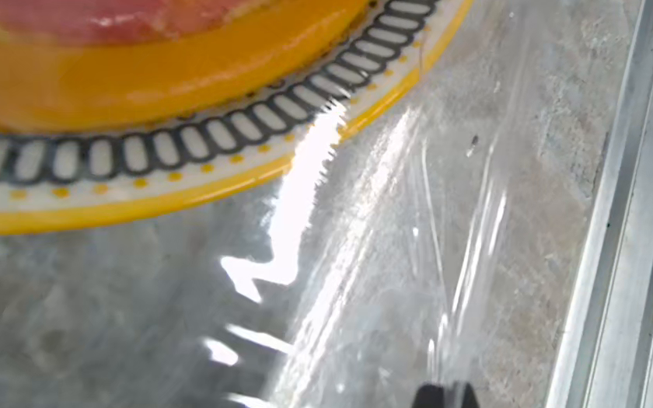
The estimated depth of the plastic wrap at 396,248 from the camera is 15.4 centimetres.
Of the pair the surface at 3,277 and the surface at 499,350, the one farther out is the surface at 499,350.
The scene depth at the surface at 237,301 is 13.9 centimetres.
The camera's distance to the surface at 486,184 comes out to 16.6 centimetres.
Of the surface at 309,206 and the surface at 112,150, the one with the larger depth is the surface at 309,206.
